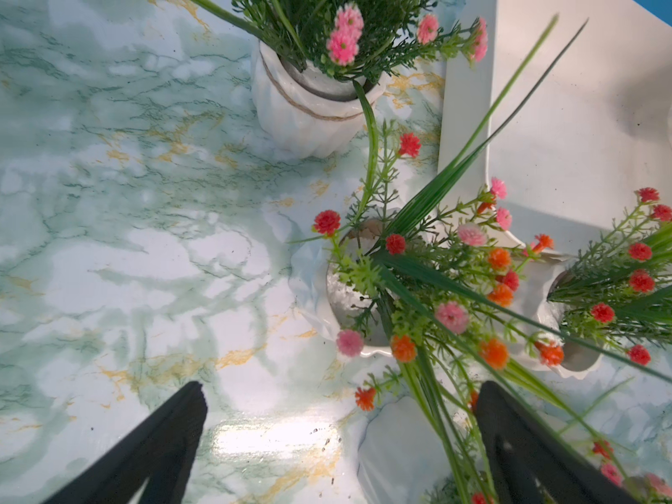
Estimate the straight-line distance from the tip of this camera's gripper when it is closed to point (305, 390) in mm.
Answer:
150

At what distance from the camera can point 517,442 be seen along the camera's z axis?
78mm

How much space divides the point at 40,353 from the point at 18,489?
0.244 feet

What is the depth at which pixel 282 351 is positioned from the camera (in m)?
0.23

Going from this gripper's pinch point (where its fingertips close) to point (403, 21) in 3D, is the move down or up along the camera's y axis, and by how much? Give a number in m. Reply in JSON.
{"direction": "up", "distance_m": 0.145}

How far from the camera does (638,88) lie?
1.187ft

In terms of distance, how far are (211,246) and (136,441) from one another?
0.16 meters

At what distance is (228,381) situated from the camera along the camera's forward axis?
0.22 metres

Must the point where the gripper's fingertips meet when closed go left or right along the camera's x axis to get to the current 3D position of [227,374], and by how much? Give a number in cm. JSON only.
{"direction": "left", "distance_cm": 8.2}

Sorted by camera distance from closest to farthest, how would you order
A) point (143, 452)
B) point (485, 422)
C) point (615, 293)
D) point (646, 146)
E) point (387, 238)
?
1. point (143, 452)
2. point (485, 422)
3. point (387, 238)
4. point (615, 293)
5. point (646, 146)

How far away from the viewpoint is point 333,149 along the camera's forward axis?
225 mm

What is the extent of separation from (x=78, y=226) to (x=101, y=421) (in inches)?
4.83

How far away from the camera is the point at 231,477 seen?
0.704ft

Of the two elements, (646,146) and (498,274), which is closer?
(498,274)

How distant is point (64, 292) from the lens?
0.611 ft

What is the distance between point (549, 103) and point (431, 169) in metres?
0.19

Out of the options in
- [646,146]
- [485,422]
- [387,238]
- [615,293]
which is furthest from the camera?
[646,146]

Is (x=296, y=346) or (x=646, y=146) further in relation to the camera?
(x=646, y=146)

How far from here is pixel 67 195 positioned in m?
0.19

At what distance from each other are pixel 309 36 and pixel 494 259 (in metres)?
0.12

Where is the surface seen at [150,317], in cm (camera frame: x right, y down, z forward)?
(-13.1, 4.3, 20.1)

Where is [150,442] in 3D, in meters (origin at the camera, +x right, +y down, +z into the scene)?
(-0.046, 0.044, 0.071)

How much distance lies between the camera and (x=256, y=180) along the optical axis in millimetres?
226

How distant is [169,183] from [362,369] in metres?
0.21

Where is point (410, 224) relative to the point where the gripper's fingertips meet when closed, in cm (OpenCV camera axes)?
(3.7, -5.9, 4.1)

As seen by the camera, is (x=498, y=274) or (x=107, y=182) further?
(x=107, y=182)

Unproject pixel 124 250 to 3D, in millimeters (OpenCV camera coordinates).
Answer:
(-149, -2, 197)
